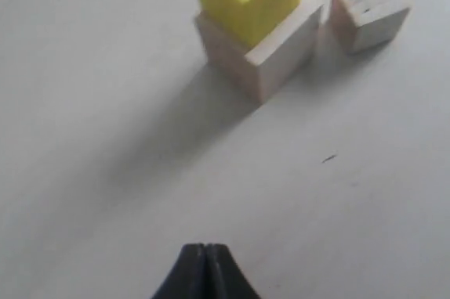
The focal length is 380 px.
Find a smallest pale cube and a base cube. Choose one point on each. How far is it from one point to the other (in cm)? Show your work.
Smallest pale cube: at (364, 23), depth ~ 34.4 cm
Base cube: at (261, 68), depth ~ 32.2 cm
Offset in the image plane ~ 10.3 cm
Depth offset = 34.4 - 32.2 = 2.2 cm
Distance = sqrt(offset in the image plane**2 + depth offset**2) = sqrt(10.3**2 + 2.2**2) = 10.5 cm
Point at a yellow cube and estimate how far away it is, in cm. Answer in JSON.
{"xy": [248, 19], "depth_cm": 28.6}
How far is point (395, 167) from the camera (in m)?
0.353
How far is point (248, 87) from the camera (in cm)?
37.7
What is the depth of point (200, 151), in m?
0.389
